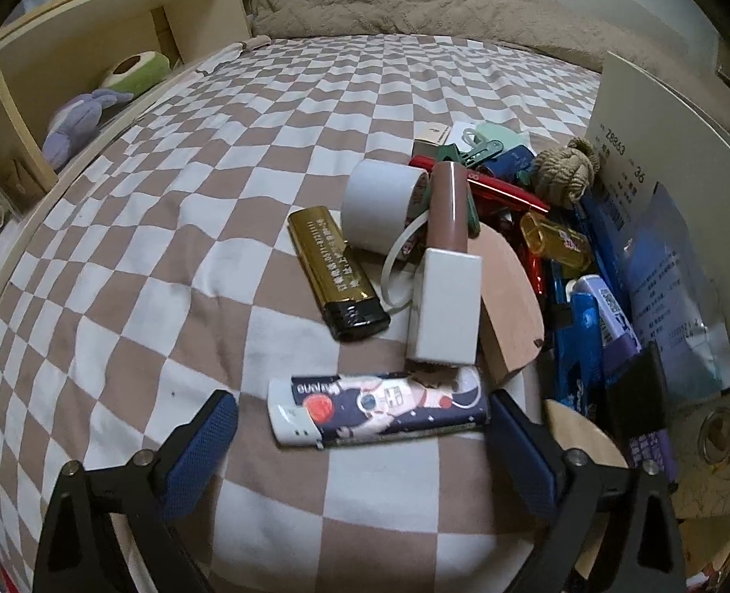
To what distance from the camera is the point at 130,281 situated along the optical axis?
0.456 feet

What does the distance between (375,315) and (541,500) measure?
0.091m

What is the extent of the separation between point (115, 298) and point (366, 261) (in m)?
0.147

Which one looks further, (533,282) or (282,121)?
(282,121)

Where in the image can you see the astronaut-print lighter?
(380,409)

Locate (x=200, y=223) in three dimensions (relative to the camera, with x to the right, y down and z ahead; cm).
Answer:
(-10.0, -4.5, 16.2)

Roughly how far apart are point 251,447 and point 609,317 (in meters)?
0.157

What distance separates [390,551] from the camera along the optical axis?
75mm

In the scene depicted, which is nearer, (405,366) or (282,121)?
(405,366)

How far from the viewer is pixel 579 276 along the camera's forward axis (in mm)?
129

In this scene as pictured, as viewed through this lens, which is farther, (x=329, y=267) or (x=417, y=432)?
(x=329, y=267)

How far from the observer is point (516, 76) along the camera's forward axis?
341 millimetres

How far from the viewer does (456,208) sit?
0.115 m

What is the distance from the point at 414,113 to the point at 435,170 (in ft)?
0.612

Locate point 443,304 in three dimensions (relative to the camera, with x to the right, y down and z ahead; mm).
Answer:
(26, 2, 98)

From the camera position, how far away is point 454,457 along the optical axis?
0.096 metres

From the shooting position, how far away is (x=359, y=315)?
12.2 centimetres

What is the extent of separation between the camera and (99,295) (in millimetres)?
133
